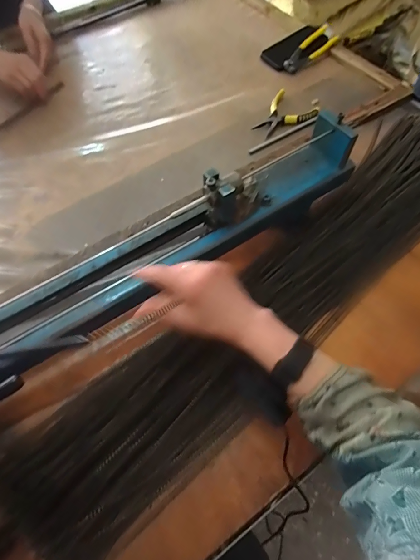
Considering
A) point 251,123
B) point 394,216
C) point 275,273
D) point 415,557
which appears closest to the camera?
point 415,557

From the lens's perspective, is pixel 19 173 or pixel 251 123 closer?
pixel 19 173

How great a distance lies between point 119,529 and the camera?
0.365 meters

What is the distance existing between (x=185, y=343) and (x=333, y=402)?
19.8 cm

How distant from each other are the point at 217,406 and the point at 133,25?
0.997m

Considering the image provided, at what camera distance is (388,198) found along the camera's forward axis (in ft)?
1.854

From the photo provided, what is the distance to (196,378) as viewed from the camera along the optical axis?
1.413 ft

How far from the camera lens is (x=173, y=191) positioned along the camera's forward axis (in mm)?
639

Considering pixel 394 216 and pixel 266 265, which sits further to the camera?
pixel 394 216

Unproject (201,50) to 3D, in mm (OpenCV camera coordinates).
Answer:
(-22, -568, 806)

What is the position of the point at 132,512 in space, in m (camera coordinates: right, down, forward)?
(-0.089, 0.266, 0.374)

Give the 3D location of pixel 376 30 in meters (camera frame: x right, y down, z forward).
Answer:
(0.832, -1.246, 1.626)

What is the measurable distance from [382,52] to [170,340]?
1.963 m

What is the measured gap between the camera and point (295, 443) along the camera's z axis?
41.4 centimetres

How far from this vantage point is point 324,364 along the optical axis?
33.2 cm

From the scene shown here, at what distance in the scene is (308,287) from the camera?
1.576 ft

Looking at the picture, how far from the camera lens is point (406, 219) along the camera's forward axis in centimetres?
55.8

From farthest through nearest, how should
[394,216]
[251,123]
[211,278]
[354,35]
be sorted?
[354,35] > [251,123] > [394,216] > [211,278]

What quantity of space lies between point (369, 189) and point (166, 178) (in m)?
0.374

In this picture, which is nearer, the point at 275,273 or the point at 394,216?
the point at 275,273

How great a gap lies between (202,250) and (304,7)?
1.537 meters

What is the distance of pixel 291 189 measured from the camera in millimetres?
500

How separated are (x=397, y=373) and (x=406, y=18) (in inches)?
76.46
